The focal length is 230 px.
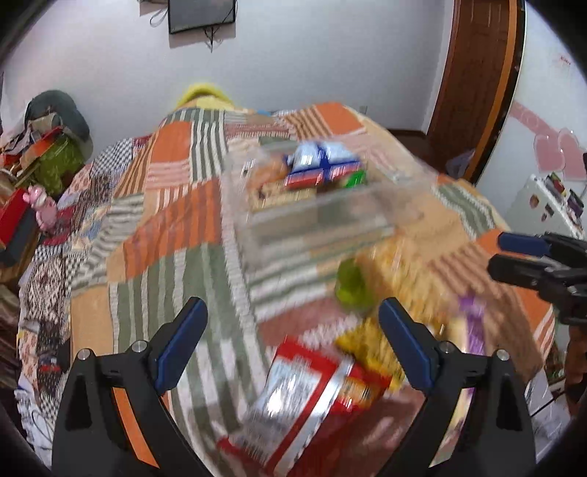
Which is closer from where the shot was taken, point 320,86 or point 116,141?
point 116,141

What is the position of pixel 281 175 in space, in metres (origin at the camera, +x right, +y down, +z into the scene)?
(-0.016, -0.082, 0.288)

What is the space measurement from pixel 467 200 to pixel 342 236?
262mm

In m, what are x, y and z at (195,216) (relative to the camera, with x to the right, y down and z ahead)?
(-0.144, -0.031, 0.307)

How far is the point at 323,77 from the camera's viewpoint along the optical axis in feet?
4.367

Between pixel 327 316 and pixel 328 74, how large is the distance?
5.589 feet

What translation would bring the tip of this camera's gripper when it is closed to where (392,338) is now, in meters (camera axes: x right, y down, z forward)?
(0.045, 0.011, -0.042)

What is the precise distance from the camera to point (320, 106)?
67.6 cm

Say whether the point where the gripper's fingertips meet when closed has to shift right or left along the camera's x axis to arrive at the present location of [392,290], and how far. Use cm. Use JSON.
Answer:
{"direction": "right", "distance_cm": 6.9}

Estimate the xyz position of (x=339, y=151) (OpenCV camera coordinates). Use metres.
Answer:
(0.052, -0.100, 0.247)

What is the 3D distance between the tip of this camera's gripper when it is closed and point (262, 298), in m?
0.103

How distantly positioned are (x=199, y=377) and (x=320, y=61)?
1750 millimetres

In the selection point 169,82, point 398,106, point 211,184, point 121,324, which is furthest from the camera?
point 398,106

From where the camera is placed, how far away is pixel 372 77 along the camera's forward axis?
55.32 inches

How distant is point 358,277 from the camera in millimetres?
193

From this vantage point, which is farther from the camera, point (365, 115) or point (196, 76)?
point (365, 115)

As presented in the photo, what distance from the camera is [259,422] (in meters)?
0.120

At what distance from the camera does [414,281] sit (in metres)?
0.148

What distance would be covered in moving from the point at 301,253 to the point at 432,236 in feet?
0.593

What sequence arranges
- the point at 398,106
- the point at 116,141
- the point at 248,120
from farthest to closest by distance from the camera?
the point at 398,106 → the point at 116,141 → the point at 248,120

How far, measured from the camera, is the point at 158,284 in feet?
0.769

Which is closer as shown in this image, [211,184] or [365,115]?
[211,184]

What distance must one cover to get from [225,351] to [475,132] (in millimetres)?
2197

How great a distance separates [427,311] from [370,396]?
76 mm

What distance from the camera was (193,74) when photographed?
1033 mm

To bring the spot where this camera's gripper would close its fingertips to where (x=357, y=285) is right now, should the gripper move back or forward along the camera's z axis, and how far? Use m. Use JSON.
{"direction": "forward", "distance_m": 0.067}

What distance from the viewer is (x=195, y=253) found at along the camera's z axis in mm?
258
